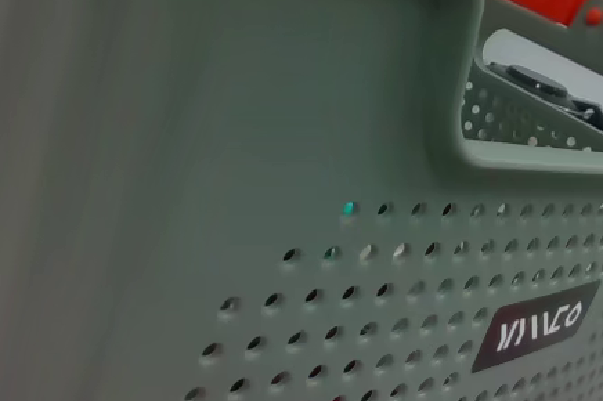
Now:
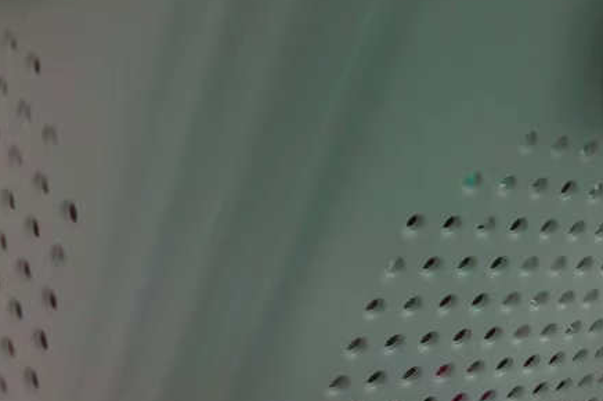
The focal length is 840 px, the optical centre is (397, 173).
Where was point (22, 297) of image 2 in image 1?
out of view
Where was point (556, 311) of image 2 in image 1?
[404, 372]
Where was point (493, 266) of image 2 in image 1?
[327, 336]
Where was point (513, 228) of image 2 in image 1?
[345, 297]
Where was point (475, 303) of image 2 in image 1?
[311, 376]
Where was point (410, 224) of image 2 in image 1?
[224, 308]
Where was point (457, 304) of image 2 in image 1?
[291, 380]
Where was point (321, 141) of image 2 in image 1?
[106, 235]
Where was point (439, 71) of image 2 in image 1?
[235, 152]
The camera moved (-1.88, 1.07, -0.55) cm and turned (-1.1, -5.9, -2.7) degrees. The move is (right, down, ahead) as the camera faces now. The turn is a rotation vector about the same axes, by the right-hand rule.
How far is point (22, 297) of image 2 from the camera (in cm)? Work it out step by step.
Same point in image 1: out of view, so can't triangulate
Estimated depth: about 17.8 cm
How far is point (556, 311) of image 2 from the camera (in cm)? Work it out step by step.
Same point in image 1: (404, 372)
Lens distortion: small
Without the rotation = (404, 372) rotated by (1.1, 5.9, 2.7) degrees = (482, 358)
Disparity in x = 482 - 556 = -74 px
Pixels from centre = 482 - 397 = 85 px
Depth = (focal length * move right - pixels from centre * move ahead) / disparity = (840 * (-1.88) - 85 * (-0.55)) / (-74) = (-1579.2 - (-46.75)) / (-74) = -1532.45 / (-74) = 20.7 cm
